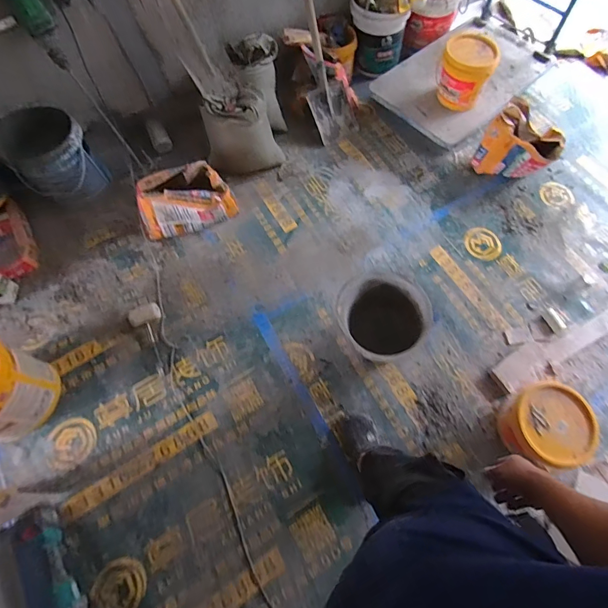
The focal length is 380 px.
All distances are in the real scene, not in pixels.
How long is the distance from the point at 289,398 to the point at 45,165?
1331mm

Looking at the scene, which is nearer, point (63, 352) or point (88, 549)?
point (88, 549)

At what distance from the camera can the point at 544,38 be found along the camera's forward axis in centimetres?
176.7

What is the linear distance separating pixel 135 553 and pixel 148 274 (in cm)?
98.3

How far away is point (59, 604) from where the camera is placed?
4.176ft

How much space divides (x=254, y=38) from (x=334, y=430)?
1737mm

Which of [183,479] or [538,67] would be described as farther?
[538,67]

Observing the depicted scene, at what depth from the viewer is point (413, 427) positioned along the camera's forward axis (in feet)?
4.597

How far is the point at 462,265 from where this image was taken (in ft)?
5.308

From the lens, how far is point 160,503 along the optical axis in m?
1.408

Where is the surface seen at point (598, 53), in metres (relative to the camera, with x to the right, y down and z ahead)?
(1.647, -1.398, 1.824)

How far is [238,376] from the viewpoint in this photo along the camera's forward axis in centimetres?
153.1

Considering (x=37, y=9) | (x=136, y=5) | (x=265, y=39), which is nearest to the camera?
(x=37, y=9)

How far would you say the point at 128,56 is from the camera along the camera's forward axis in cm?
168.4

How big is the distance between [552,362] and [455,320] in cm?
39.8

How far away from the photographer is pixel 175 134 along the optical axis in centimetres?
209.6

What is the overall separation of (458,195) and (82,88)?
1683mm

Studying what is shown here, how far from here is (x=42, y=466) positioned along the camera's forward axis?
148.5cm

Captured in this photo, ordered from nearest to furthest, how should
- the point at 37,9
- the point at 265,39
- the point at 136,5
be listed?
the point at 37,9, the point at 136,5, the point at 265,39

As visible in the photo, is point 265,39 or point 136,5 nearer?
point 136,5

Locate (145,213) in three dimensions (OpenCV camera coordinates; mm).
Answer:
(-632, -375, 1614)

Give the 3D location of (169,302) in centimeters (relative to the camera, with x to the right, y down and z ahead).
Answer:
(-54.6, -1.8, 167.6)

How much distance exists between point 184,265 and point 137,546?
100.0cm
